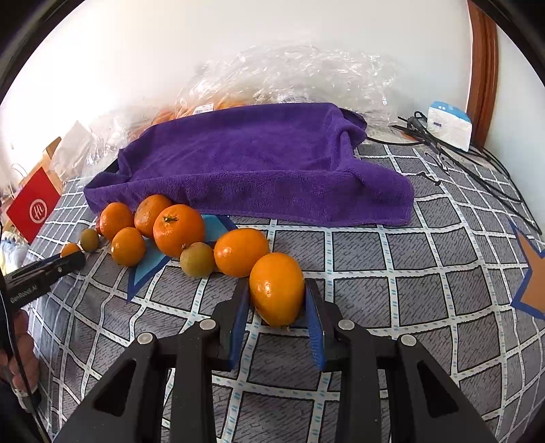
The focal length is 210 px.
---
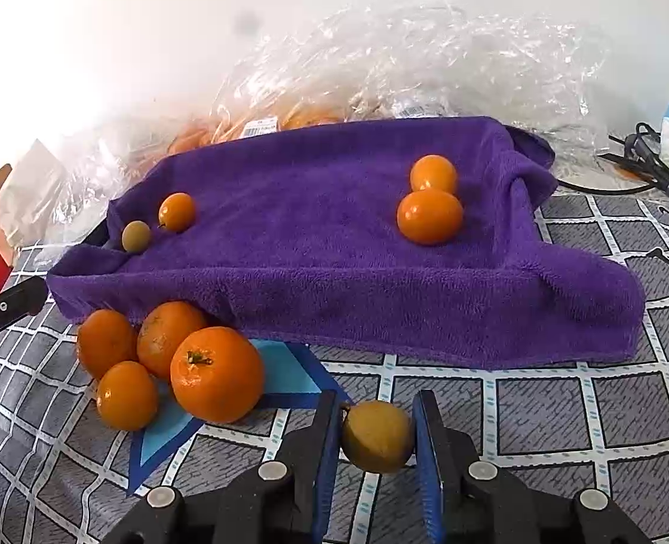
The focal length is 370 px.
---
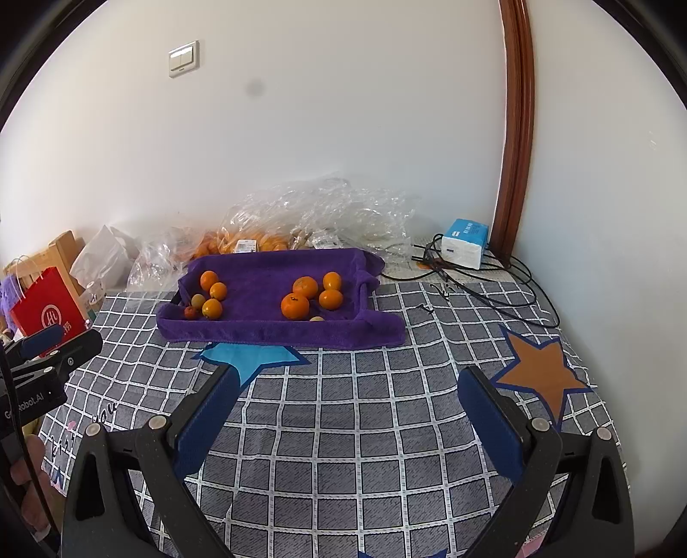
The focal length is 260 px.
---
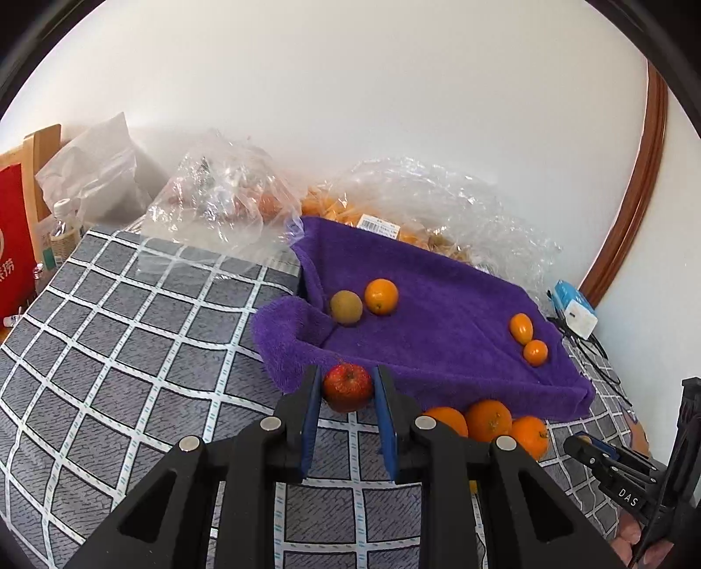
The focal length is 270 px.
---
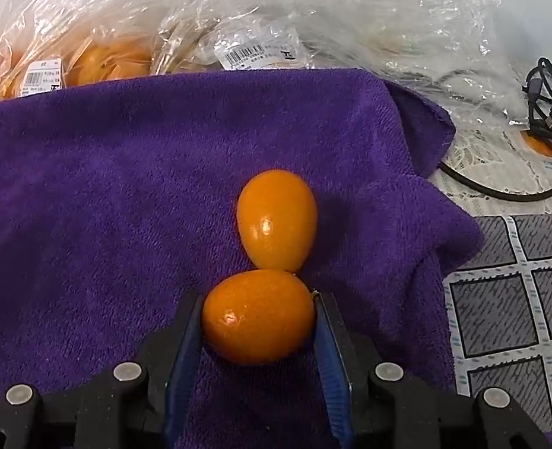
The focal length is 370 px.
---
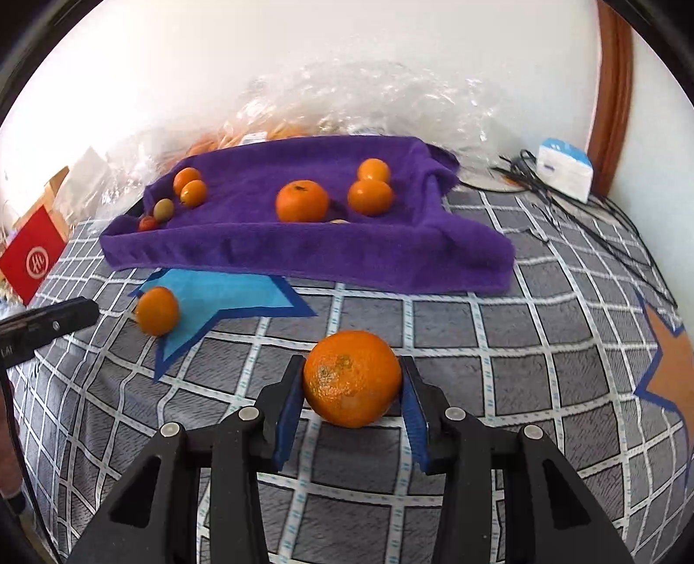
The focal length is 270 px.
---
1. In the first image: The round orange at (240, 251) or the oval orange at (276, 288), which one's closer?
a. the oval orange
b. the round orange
a
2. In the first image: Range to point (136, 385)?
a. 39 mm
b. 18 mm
a
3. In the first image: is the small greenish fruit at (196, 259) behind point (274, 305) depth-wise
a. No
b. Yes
b
